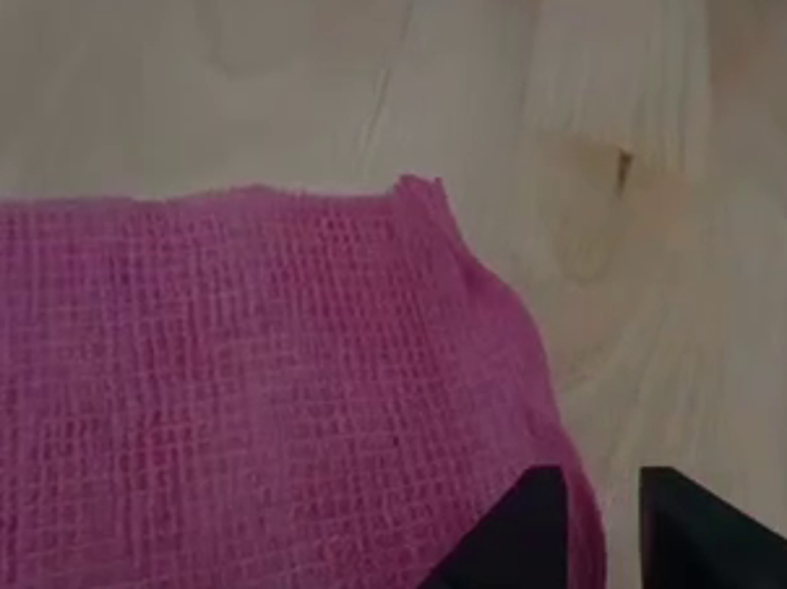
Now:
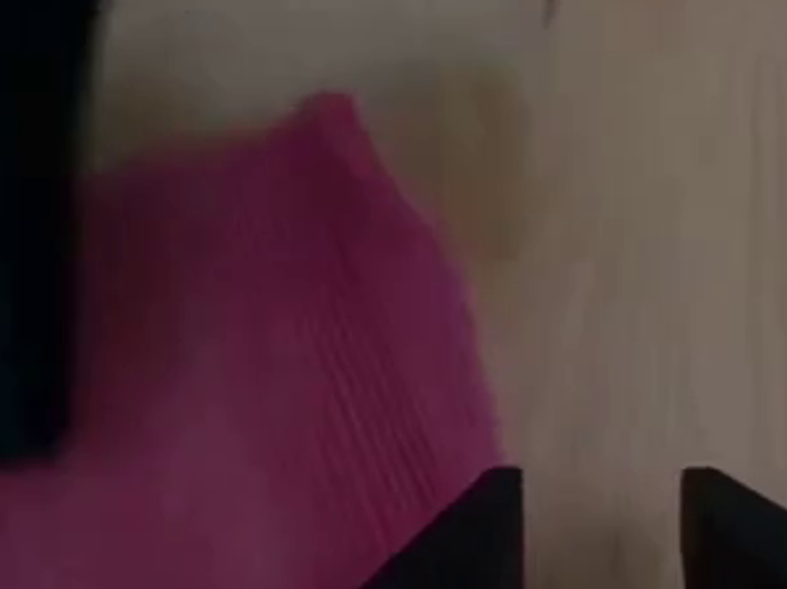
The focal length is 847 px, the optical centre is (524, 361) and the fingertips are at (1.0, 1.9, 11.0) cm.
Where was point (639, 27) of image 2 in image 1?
[692, 220]
